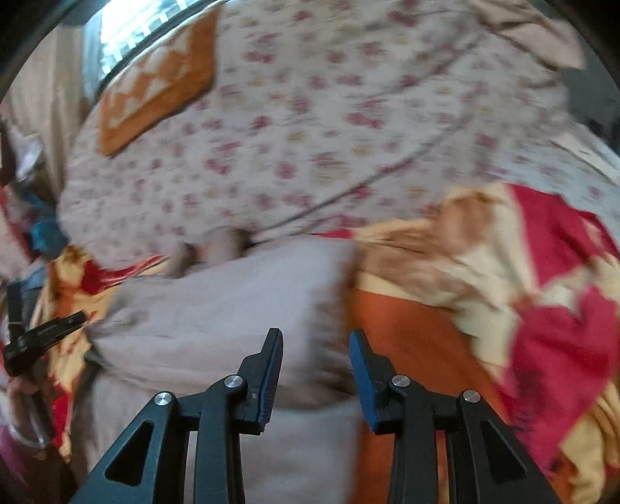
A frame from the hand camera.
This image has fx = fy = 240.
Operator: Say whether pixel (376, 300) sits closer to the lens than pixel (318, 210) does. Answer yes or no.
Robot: yes
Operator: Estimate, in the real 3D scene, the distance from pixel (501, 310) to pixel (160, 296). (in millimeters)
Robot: Approximately 433 mm.
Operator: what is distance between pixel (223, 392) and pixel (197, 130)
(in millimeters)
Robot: I'd say 467 mm.
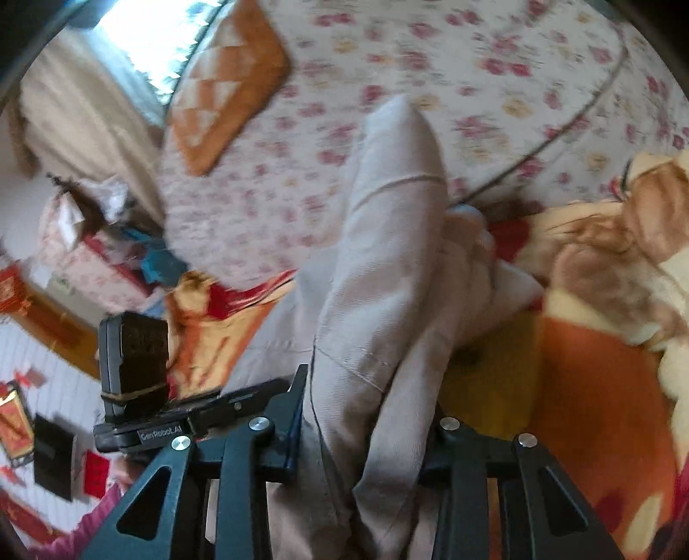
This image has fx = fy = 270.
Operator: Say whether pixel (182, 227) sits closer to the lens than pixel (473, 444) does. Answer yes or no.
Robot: no
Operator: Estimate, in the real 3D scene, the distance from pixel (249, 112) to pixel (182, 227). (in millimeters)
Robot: Approximately 596 mm.
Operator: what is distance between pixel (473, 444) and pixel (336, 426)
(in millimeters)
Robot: I'd say 44 mm.
